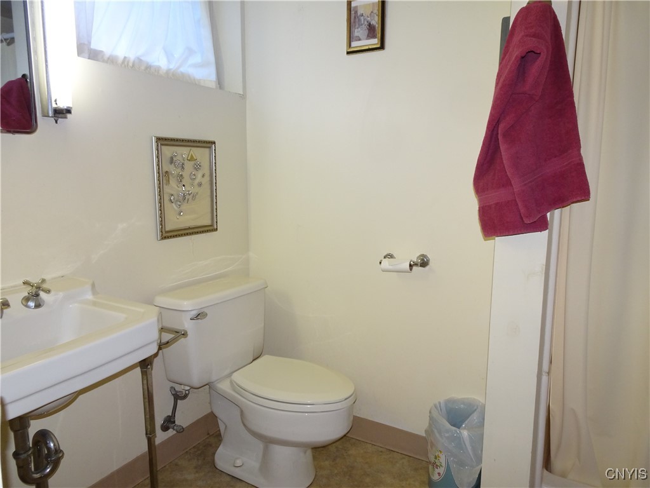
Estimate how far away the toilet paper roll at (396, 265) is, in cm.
170.4
